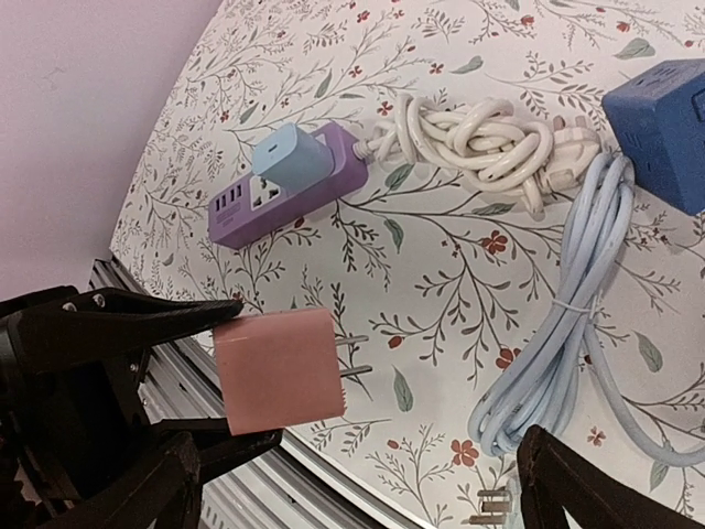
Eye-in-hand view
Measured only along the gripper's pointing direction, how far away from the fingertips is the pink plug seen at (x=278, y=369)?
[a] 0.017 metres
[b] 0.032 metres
[b]
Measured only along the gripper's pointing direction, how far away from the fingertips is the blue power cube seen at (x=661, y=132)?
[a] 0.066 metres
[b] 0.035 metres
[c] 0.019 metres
[a]
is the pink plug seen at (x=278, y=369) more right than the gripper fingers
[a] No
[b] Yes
[a]
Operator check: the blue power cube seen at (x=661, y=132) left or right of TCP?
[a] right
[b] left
[a]
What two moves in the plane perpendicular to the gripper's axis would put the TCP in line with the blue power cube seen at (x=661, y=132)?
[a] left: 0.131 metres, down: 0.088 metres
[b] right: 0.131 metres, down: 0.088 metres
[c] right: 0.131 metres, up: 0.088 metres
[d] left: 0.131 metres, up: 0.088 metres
[c]
